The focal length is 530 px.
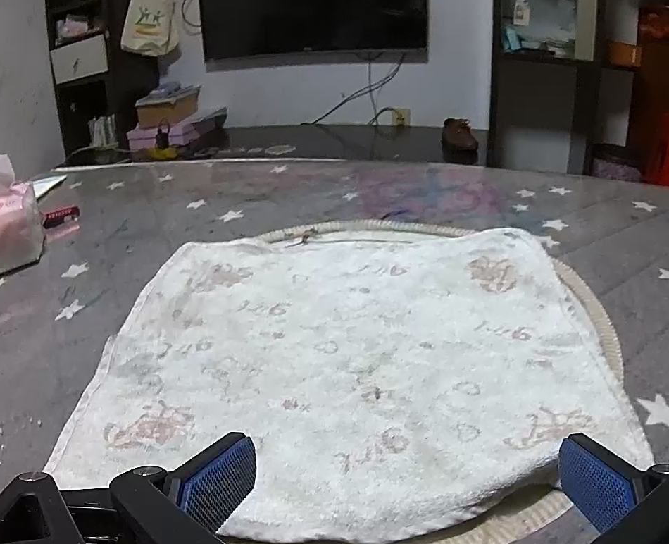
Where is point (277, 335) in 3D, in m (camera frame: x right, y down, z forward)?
(-0.035, 0.038, 0.317)

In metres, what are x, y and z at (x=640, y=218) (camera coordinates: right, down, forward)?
(0.290, -0.057, 0.442)

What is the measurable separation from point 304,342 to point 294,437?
77mm

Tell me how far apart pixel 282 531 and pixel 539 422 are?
0.132m

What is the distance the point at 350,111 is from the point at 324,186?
1939mm

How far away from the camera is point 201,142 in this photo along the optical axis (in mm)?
2289

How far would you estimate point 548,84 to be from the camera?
1.972 metres

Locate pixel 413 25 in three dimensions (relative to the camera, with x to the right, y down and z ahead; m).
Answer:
(0.312, -1.073, 2.092)

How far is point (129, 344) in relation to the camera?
312 millimetres

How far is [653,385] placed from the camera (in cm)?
24.2

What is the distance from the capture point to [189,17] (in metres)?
2.274

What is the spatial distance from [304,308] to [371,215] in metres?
0.154

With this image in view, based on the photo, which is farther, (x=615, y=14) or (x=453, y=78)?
(x=453, y=78)

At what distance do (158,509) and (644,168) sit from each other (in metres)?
2.230

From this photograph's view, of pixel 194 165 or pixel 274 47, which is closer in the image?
pixel 194 165

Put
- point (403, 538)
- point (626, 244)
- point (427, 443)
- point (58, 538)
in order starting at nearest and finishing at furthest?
1. point (58, 538)
2. point (403, 538)
3. point (427, 443)
4. point (626, 244)

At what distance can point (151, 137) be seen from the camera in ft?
7.260

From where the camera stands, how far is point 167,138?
2135 mm

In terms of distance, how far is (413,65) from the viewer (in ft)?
7.178

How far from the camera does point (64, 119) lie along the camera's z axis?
2.324 m

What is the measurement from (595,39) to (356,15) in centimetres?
101.5

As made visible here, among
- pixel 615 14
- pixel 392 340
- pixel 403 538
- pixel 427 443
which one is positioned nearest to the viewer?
pixel 403 538

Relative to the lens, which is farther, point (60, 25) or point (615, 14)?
point (60, 25)
